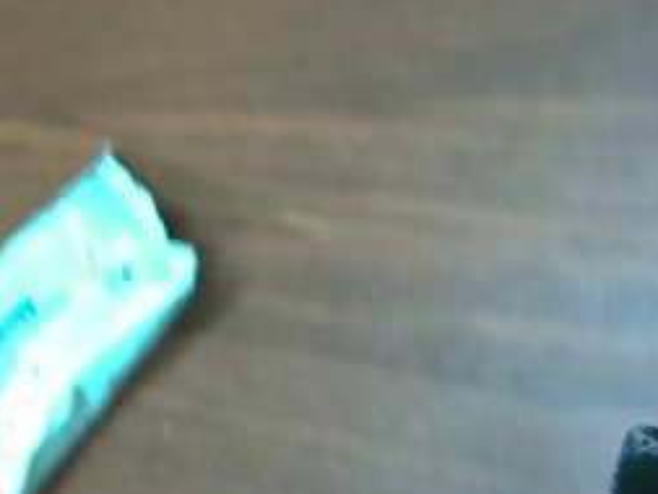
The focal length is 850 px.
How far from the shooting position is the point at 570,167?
0.875 feet

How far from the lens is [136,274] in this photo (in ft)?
0.94

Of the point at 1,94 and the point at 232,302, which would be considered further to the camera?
the point at 1,94

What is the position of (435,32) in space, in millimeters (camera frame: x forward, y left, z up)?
(292, -36, 74)

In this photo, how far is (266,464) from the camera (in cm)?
28.5

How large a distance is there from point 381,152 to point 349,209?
0.02 meters

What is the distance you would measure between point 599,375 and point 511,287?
0.111 feet

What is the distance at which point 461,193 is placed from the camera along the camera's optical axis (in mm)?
278

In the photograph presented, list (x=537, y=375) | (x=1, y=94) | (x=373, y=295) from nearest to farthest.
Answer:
(x=537, y=375), (x=373, y=295), (x=1, y=94)

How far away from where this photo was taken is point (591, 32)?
0.27m

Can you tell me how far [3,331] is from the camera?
0.30 m

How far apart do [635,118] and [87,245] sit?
0.605 feet

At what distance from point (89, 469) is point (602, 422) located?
175 mm

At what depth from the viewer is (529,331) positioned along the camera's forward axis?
262 millimetres

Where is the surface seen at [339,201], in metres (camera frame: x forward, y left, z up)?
(0.293, -0.003, 0.016)

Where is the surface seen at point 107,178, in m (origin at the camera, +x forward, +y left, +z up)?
(0.308, 0.083, 0.026)

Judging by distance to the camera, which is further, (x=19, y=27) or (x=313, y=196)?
(x=19, y=27)

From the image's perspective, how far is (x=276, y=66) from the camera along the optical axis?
0.31 m

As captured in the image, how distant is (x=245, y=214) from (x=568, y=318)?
0.11m

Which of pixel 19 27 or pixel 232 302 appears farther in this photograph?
pixel 19 27

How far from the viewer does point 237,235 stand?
0.30 meters

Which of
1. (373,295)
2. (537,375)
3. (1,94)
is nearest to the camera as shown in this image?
(537,375)

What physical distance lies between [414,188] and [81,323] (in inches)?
4.83
